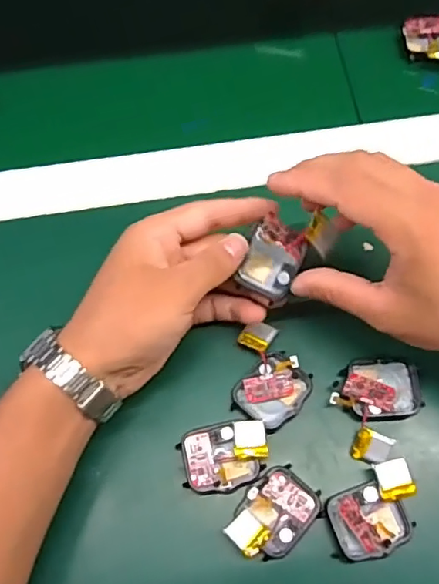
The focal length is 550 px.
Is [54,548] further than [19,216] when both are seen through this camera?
No

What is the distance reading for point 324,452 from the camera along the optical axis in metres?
0.33

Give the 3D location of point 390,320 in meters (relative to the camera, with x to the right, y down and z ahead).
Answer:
(0.092, 0.016, 0.289)

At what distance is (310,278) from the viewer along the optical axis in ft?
1.02

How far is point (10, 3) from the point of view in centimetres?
91.2

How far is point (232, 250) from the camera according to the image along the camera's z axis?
0.32 meters

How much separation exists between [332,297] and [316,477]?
0.355 feet

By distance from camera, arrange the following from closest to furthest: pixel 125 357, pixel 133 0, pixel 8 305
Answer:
pixel 125 357 → pixel 8 305 → pixel 133 0

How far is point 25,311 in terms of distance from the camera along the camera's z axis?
0.38 m

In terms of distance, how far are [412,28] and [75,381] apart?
0.38 meters

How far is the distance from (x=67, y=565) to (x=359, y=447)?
0.18 m

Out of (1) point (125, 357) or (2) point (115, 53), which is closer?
(1) point (125, 357)

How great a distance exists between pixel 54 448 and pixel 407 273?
19.9 cm

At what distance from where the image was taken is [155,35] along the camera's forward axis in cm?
107.1

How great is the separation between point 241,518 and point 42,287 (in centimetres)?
20.7

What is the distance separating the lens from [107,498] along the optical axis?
33.1cm

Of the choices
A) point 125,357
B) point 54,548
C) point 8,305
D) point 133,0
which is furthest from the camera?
point 133,0

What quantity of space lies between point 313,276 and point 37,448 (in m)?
0.17

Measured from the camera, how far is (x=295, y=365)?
0.33 meters

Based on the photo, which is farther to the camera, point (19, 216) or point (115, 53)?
point (115, 53)

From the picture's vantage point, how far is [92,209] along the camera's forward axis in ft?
1.33

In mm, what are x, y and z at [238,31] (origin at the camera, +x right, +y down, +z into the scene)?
(41, -513, 1111)

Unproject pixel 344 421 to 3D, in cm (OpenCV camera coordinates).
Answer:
(7.8, 8.2, 33.3)
